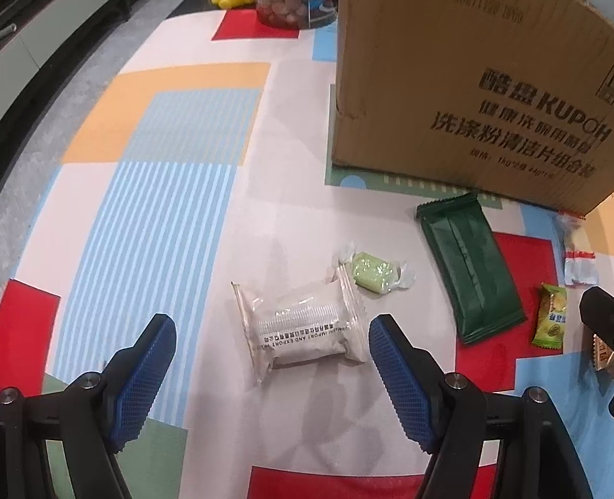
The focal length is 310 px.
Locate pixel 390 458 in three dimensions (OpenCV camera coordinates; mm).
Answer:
(48, 113, 137)

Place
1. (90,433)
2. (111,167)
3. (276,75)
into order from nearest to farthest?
(90,433)
(111,167)
(276,75)

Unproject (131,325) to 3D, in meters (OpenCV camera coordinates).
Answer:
(-0.104, 0.047, 0.162)

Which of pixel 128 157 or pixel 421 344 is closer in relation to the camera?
pixel 421 344

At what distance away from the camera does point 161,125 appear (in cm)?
22.4

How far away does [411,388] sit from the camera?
79 millimetres

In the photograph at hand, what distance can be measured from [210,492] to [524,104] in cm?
26.4

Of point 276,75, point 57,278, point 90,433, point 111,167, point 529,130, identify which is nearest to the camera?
point 90,433

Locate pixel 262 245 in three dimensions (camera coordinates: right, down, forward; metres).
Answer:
(-0.026, -0.002, 0.184)

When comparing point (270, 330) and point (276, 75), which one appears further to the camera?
point (276, 75)

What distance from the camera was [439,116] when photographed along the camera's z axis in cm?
14.5

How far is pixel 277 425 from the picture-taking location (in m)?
0.14

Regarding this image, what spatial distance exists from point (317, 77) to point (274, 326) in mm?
218

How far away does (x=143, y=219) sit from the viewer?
0.620ft

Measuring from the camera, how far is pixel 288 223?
190 mm

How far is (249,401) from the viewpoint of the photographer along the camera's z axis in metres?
0.15

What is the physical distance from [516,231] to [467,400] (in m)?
0.17

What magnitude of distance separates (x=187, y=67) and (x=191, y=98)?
0.186ft

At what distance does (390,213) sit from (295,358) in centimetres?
10.8

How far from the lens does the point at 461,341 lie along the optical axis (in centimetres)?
16.3

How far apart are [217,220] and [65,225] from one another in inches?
5.01

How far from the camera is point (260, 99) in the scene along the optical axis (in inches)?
9.21

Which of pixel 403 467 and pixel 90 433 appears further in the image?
pixel 403 467
